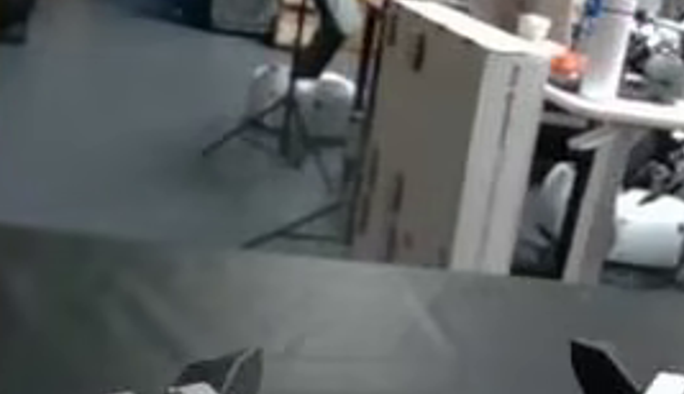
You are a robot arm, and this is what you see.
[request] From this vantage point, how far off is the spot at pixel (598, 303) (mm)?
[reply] 645 millimetres
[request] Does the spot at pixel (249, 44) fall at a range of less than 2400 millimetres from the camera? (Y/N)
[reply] N
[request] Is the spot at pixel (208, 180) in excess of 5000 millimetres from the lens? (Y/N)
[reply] N
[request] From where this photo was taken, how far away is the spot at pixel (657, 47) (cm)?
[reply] 269.1 centimetres
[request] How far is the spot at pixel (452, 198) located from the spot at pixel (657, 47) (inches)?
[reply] 62.7 inches
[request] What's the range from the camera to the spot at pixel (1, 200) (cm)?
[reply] 271.6 centimetres
